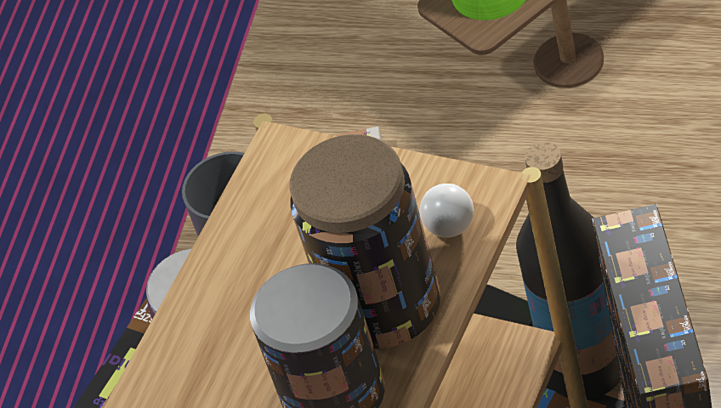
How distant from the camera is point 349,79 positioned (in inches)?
94.26

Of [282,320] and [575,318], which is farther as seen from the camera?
[575,318]

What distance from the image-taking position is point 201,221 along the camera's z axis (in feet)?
7.150

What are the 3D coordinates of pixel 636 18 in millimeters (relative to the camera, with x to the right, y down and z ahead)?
(286, -192, 2372)

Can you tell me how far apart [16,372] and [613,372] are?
123.4 cm

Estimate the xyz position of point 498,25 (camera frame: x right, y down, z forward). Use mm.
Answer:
(131, -169, 2176)

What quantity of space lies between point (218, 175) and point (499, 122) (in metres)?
0.295

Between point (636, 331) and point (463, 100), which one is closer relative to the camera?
point (636, 331)

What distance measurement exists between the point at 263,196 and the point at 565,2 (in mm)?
628

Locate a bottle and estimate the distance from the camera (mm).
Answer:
(575, 278), 1947 mm

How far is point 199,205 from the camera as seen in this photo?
223.9 cm

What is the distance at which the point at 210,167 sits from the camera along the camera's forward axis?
2.225m

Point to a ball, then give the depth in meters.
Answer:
(446, 210), 1.661 meters

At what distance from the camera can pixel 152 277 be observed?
7.030 feet

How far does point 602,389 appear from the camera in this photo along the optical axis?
6.815 ft

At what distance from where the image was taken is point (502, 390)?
1845 millimetres

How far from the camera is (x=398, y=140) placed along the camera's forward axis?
2.327 meters

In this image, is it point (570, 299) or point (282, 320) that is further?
point (570, 299)

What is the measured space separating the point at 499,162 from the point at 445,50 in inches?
6.72
